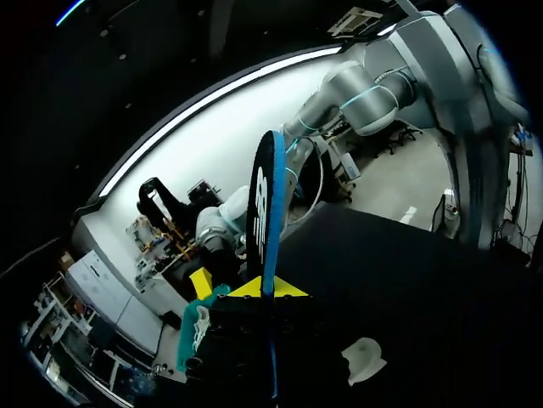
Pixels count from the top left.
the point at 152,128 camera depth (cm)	220.4
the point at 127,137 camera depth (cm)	212.6
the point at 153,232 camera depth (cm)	283.1
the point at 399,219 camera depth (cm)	146.9
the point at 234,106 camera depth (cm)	284.8
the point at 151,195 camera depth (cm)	204.6
